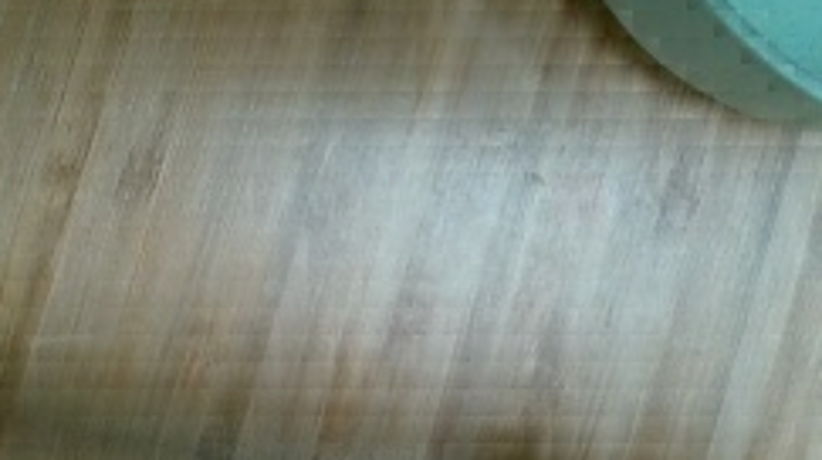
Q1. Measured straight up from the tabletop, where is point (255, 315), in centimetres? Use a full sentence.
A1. Measured up from the tabletop, point (255, 315) is at 0.0 centimetres.

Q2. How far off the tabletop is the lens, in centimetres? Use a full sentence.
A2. The lens's height over the tabletop is 20.4 centimetres.

